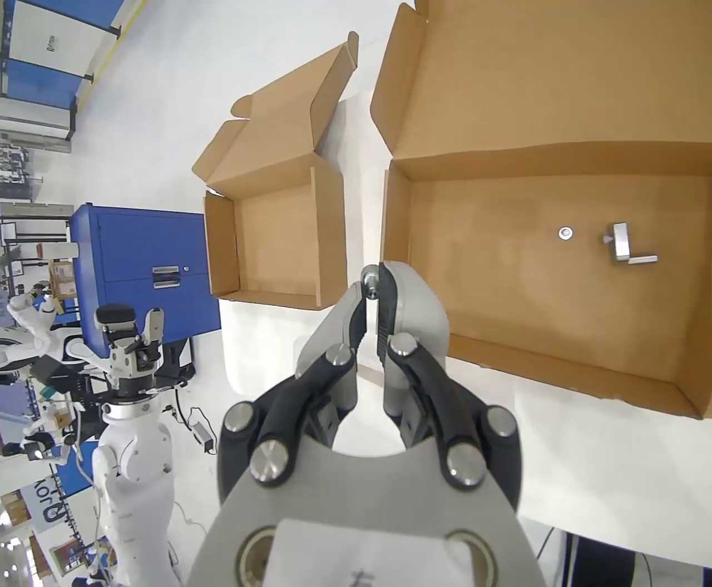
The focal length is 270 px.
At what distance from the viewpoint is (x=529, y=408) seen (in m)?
0.322

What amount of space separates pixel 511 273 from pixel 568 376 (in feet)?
0.394

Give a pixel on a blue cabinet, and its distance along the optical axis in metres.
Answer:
(145, 267), 1.159 metres

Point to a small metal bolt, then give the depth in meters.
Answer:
(370, 275), 0.129 meters

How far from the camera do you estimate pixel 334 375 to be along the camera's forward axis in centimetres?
8.3

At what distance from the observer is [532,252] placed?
0.302 metres

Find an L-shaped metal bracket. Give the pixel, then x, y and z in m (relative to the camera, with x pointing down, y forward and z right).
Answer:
(626, 248), at (-0.031, 0.243, 0.243)

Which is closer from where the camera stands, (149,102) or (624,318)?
(624,318)

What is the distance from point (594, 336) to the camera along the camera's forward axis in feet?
0.911

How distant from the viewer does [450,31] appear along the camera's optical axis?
12.20 inches

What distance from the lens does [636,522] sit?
0.268m

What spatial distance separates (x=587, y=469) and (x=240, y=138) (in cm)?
80.8

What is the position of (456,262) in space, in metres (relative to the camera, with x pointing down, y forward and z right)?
(-0.024, 0.346, 0.118)

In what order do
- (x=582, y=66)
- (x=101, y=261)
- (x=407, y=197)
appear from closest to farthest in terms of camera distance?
(x=582, y=66) → (x=407, y=197) → (x=101, y=261)

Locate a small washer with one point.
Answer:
(565, 233)

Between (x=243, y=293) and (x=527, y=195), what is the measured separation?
534mm

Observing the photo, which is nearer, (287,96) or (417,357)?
(417,357)

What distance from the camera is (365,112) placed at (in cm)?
39.8

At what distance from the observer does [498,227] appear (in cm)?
31.8

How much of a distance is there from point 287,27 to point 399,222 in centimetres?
177.4

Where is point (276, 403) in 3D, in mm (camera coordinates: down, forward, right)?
(34, 72, -25)
